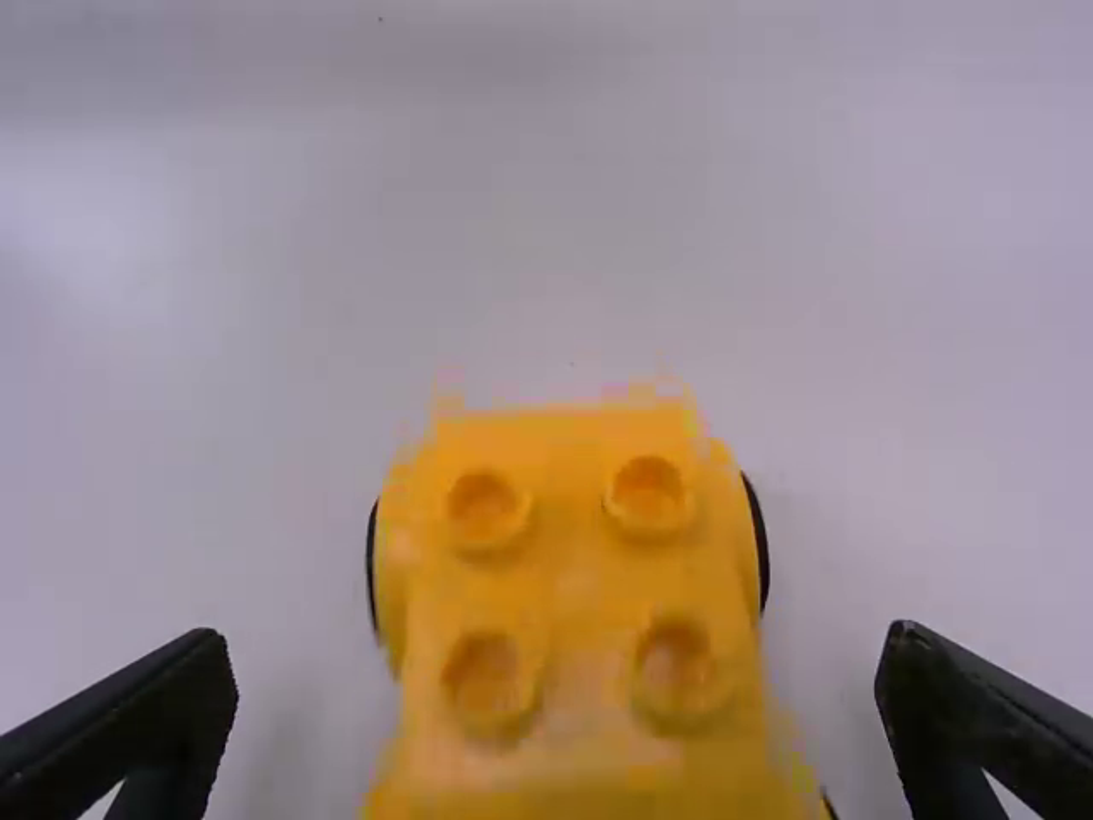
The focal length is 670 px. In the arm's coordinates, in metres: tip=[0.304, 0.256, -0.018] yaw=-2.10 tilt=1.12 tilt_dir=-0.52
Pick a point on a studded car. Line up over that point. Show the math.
Studded car: pixel (571, 598)
Spot straight below the gripper: (553, 663)
Gap right in the image ≈ 0.003 m
Gap up in the image ≈ -0.003 m
Image right, in the arm's axes = (cos(yaw), sin(yaw)) = (cos(-2.10), sin(-2.10)) = (-0.505, -0.863)
Image up, in the arm's axes = (-sin(yaw), cos(yaw)) = (0.863, -0.505)
Move = gap right * image right + gap up * image up = 0.003 * (-0.505, -0.863) + (-0.003) * (0.863, -0.505) = (-0.004, -0.001) m
Goal = tip + move = (0.304, 0.256) + (-0.004, -0.001) = (0.300, 0.255) m
Length of the move = sqrt((-0.004)^2 + (-0.001)^2) = 0.004 m
Lined up before moving (within 0.02 m)? 0.004 < 0.02, so yes
